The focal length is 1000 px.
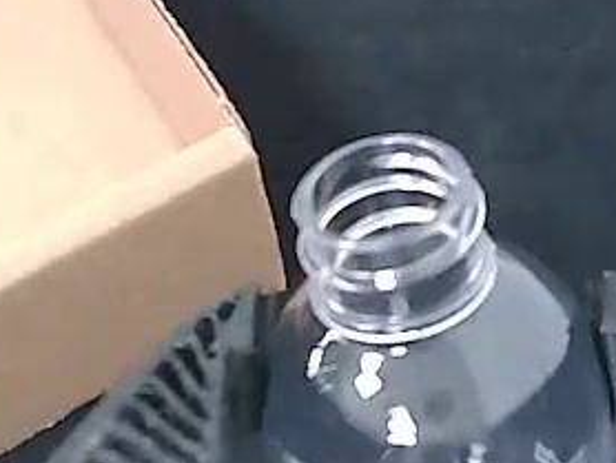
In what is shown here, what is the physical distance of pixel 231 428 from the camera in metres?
0.113

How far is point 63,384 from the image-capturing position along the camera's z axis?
0.191m

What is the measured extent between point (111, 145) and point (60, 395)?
60mm

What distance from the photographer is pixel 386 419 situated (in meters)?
0.113

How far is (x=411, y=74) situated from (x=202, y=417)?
136 mm

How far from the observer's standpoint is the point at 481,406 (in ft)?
0.359

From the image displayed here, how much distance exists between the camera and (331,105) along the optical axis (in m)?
0.230

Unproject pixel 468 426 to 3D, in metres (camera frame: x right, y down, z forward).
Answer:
(0.018, 0.021, 0.110)

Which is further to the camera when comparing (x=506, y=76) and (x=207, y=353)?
(x=506, y=76)

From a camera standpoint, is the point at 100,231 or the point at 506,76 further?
the point at 506,76

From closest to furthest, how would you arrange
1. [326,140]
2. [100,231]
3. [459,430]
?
1. [459,430]
2. [100,231]
3. [326,140]

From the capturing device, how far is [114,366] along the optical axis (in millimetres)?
195

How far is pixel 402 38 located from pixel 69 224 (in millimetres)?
105

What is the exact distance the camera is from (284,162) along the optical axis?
224 mm

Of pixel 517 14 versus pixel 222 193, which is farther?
pixel 517 14

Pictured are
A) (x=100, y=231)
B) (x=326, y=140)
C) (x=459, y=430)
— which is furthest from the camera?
(x=326, y=140)

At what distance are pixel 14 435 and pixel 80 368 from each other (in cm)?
2.0

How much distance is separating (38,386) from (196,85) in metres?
0.060

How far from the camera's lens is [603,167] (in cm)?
21.4

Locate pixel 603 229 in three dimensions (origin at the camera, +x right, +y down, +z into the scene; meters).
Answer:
(0.063, 0.000, 0.207)

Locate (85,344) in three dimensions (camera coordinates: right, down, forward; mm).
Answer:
(-38, 19, 184)

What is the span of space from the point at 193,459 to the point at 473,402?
1.18 inches

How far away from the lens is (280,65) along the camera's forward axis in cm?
23.7
